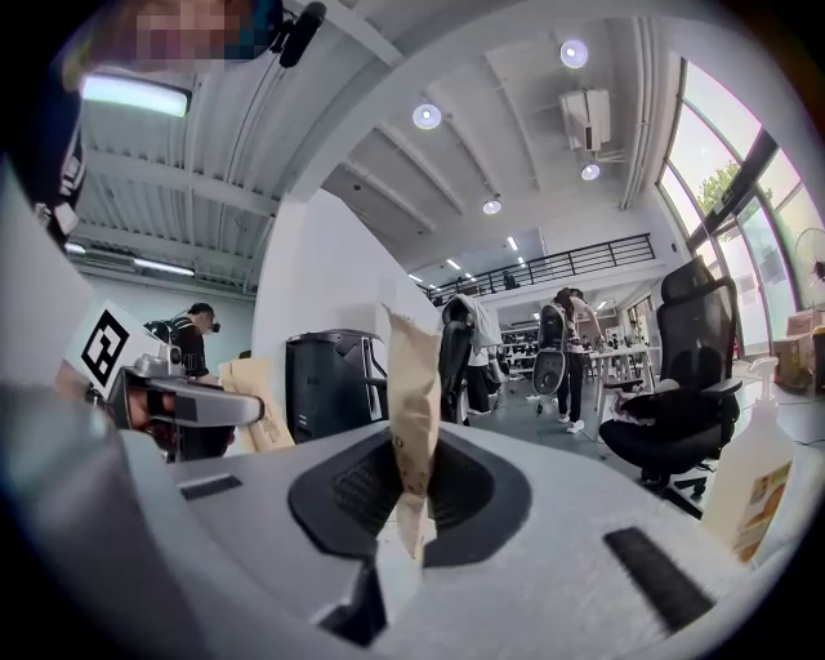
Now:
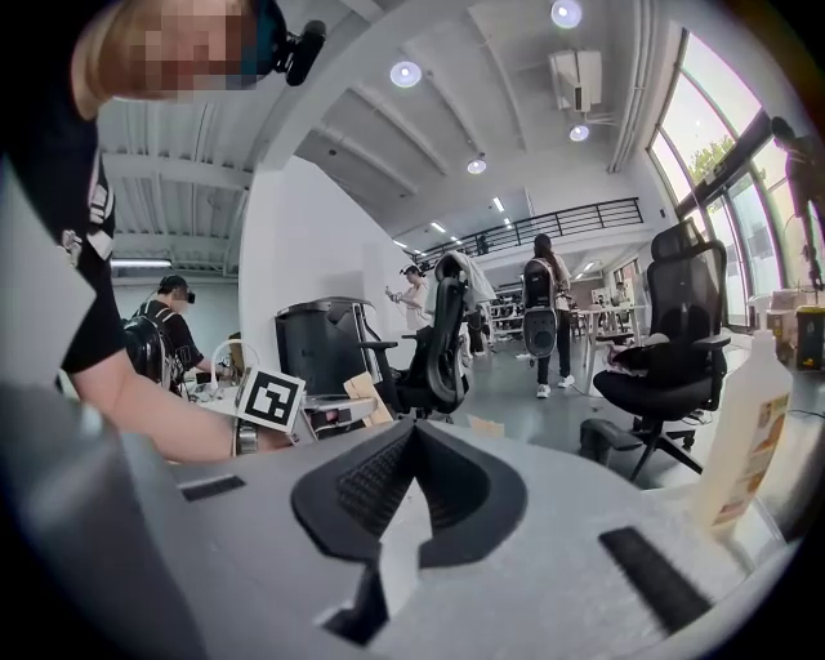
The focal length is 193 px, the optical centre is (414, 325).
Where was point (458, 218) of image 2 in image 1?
[473, 256]
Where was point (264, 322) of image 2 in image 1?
[276, 346]
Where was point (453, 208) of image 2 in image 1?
[468, 246]
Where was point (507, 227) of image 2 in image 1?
[521, 266]
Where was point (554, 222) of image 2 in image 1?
[567, 261]
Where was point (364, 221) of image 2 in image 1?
[381, 255]
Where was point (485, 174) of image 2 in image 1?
[500, 214]
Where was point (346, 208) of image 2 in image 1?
[365, 242]
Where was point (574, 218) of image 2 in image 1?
[587, 257]
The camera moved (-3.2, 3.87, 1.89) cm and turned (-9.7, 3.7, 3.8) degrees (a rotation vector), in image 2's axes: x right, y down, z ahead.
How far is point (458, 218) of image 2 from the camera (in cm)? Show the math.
In image 1: (473, 256)
Lens distortion: too large to triangulate
Depth by eye ≈ 643.9 cm
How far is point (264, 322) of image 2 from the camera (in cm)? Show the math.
In image 1: (276, 346)
Lens distortion: too large to triangulate
Depth by eye ≈ 120.6 cm
